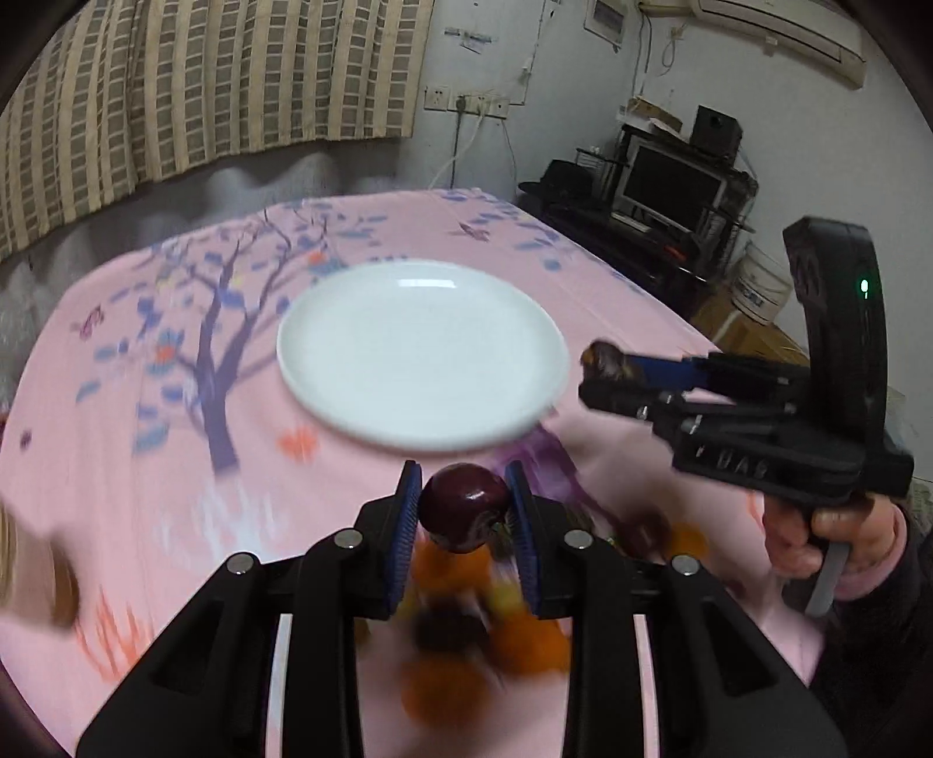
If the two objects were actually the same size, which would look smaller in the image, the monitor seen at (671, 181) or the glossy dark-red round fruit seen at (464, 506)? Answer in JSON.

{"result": "the monitor"}

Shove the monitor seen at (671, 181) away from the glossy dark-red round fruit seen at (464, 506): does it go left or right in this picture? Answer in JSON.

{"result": "right"}

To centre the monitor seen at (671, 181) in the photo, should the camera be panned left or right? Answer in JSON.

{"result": "right"}

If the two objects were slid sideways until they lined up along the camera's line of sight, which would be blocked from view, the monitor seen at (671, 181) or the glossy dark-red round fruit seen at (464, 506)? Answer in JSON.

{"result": "the monitor"}

